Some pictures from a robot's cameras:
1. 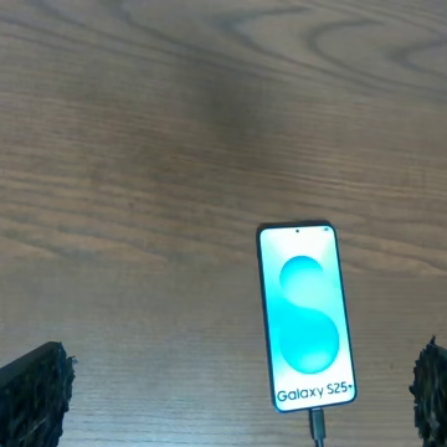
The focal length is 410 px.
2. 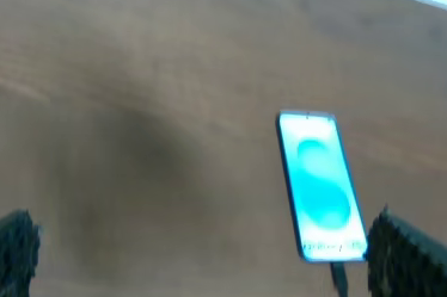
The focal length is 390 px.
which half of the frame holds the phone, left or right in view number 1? right
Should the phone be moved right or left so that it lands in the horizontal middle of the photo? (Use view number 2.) left
